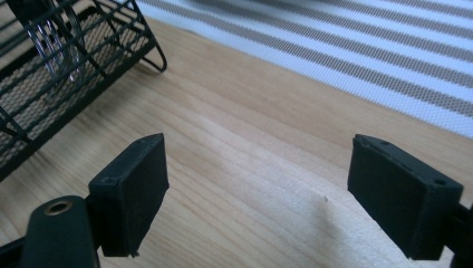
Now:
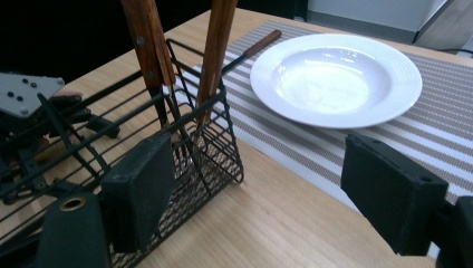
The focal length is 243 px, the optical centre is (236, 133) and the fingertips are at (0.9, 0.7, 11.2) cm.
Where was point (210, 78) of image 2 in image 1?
out of view
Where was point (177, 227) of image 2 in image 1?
[62, 125]
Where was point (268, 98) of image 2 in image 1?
out of view
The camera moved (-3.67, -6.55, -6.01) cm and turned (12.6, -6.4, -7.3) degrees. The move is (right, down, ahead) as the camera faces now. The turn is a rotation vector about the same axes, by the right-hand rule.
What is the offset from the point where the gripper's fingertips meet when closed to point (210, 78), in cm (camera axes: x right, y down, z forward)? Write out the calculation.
Match in image 1: out of view, so can't triangulate
Depth by eye ~ 15.5 cm
Right of the camera = (x - centre x) * depth / focal length = (210 - 236) * 15.5 / 243 = -1.7 cm
Down from the camera = (y - centre y) * depth / focal length = (78 - 133) * 15.5 / 243 = -3.5 cm
From the fingertips = (right, down, depth) - fingertips = (-1.7, -3.5, 15.5) - (0.9, 0.7, 11.2) = (-2.6, -4.2, 4.3) cm
If I closed now, would that point be between the fingertips? no
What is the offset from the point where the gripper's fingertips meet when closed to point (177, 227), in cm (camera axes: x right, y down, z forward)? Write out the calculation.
Match in image 1: (62, 125)
Lens distortion: small
With the camera's turn undone = (62, 125) rotated by (-12.6, 6.4, 7.3) degrees = (98, 158)
Shift in x = 98 - 177 = -79 px
Pixels from centre = 98 - 236 = -138 px
Depth = (focal length * move right - pixels from centre * move ahead) / shift = (243 * (-3.67) - (-138) * (-6.01)) / (-79) = (-891.81 - 829.38) / (-79) = -1721.19 / (-79) = 21.8 cm
Right of the camera = (x - centre x) * depth / focal length = (177 - 236) * 21.8 / 243 = -5.3 cm
Down from the camera = (y - centre y) * depth / focal length = (227 - 133) * 21.8 / 243 = 8.4 cm
From the fingertips = (right, down, depth) - fingertips = (-5.3, 8.4, 21.8) - (0.9, 0.7, 11.2) = (-6.2, 7.7, 10.6) cm
If I closed now, would that point be between the fingertips? no
